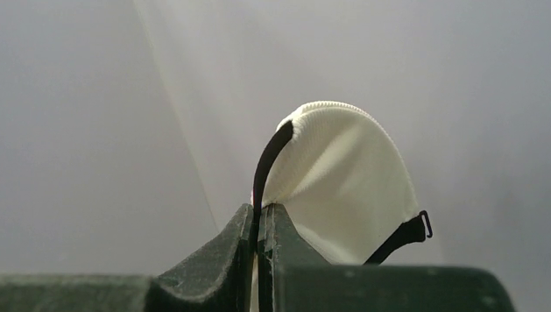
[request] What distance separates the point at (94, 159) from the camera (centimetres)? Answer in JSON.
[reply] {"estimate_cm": 59.0}
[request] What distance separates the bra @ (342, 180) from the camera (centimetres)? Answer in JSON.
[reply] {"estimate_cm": 15.6}
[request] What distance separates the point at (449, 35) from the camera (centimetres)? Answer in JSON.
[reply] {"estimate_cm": 31.4}
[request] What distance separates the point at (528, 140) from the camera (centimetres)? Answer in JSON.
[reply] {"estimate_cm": 29.0}
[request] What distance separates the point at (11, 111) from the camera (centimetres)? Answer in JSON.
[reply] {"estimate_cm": 50.9}
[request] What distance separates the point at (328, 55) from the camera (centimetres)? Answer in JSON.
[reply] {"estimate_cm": 40.9}
